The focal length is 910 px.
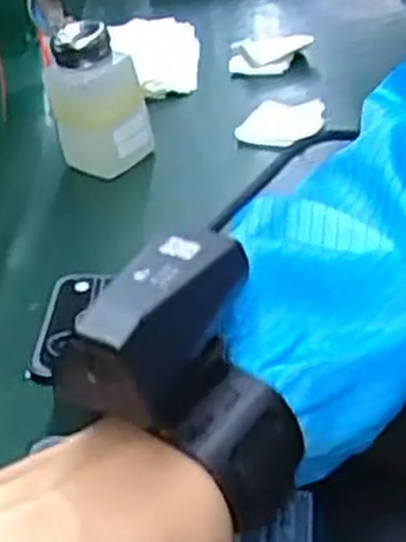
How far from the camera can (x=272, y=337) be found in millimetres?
302

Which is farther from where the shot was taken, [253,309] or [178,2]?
[178,2]

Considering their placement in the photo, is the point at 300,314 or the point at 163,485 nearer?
the point at 163,485

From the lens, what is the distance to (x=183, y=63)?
0.83m

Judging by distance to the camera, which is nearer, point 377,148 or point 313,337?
point 313,337

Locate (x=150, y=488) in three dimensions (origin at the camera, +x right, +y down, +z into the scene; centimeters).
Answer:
(-1.5, 6.0, 25.8)

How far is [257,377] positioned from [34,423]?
0.636ft

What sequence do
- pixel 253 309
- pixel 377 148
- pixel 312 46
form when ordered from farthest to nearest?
pixel 312 46
pixel 377 148
pixel 253 309

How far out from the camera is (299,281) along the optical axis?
30.5cm

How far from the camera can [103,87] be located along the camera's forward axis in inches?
24.11

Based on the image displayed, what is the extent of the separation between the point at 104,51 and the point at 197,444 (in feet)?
1.31

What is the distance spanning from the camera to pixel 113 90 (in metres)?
0.61

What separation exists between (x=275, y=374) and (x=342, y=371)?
2.2 cm

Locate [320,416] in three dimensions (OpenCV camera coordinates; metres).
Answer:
(0.038, 0.047, 0.295)

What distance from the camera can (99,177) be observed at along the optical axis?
2.118 feet

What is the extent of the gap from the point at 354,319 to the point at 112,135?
0.35 m

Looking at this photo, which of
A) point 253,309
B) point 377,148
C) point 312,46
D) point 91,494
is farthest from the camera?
point 312,46

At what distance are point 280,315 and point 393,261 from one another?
0.04 metres

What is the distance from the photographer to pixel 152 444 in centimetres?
26.9

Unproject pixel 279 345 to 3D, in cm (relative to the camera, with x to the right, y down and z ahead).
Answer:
(2.5, 2.4, 30.1)

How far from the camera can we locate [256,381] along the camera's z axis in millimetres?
287

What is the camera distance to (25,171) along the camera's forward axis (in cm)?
69.0
